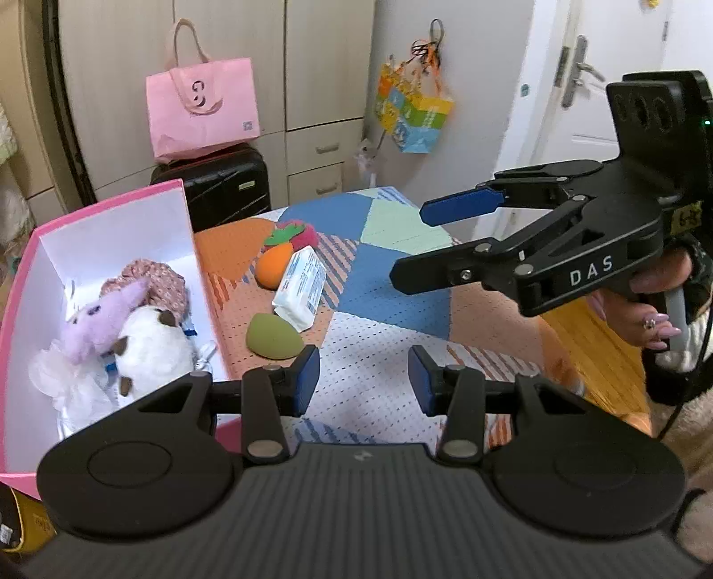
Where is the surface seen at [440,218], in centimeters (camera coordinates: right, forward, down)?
(5.6, 22.8, -4.0)

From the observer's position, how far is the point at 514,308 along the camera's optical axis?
380 millimetres

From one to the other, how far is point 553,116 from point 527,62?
0.188 meters

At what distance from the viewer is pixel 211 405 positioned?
3.57 inches

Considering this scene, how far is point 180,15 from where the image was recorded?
0.616m

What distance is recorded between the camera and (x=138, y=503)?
0.116 ft

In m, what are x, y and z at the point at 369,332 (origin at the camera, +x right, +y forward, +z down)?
(0.010, 0.337, 0.059)

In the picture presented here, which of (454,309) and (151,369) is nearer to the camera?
(151,369)

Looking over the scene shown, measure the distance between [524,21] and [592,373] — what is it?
1.264m

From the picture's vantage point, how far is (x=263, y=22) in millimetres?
775

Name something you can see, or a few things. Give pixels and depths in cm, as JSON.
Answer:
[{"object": "black suitcase", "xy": [214, 187], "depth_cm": 83.6}, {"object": "door", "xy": [592, 89], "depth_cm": 70.0}, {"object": "white tissue pack", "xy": [301, 285], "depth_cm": 32.8}, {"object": "green egg-shaped sponge", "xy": [274, 336], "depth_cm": 29.3}, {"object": "purple plush", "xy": [106, 311], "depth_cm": 21.9}, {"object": "pink box", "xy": [111, 205], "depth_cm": 28.8}]

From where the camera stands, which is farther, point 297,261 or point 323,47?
point 323,47

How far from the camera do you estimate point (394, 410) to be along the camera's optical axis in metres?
0.278

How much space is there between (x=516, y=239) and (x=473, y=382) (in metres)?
0.064

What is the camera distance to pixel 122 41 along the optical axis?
56.3 centimetres

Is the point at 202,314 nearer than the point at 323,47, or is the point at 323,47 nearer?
the point at 202,314

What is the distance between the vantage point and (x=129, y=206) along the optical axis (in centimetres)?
30.2

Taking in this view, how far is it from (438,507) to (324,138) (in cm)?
130.7
